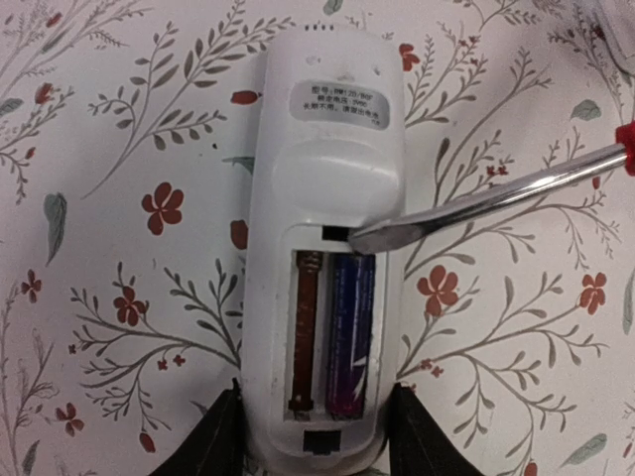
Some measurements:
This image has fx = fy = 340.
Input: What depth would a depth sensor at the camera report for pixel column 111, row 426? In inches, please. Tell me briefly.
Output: Maybe 3.7in.
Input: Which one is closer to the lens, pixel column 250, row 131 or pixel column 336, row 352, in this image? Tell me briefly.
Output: Pixel column 336, row 352 is nearer the lens.
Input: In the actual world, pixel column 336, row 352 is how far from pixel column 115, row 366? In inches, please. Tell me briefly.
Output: I'd say 3.1in.
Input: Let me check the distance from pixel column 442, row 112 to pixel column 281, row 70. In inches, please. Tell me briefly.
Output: Around 2.4in, point to point.
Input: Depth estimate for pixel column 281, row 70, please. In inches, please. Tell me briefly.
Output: 3.7in from the camera.
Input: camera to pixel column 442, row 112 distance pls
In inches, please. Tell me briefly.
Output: Somewhere near 4.4in.
